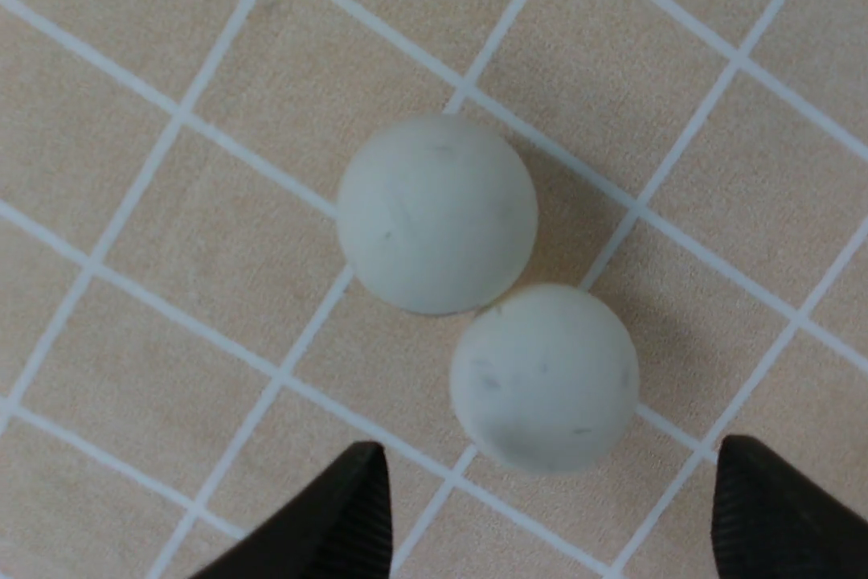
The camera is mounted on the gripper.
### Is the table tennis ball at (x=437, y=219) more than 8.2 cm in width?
Nope.

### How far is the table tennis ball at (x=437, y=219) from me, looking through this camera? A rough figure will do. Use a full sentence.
The table tennis ball at (x=437, y=219) is at a depth of 0.13 m.

